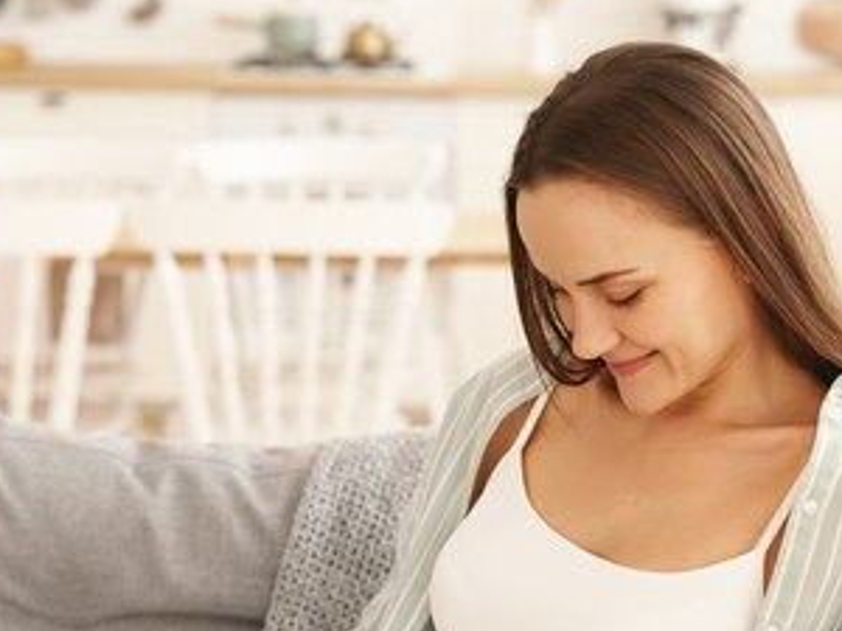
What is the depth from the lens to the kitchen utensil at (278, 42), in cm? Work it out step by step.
Edges: (213, 22), (318, 22)
Actual span across the view ≈ 27.0 cm
Span in pixels = 318 − 213 = 105 px
Focal length ≈ 2410 px
Depth = focal length × actual span / span in pixels = 2410 × 27.0 / 105 = 619.7 cm
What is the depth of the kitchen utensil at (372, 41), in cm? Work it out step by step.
Edges: (342, 49), (397, 49)
Actual span across the view ≈ 14.3 cm
Span in pixels = 397 − 342 = 55 px
Depth = focal length × actual span / span in pixels = 2410 × 14.3 / 55 = 626.6 cm
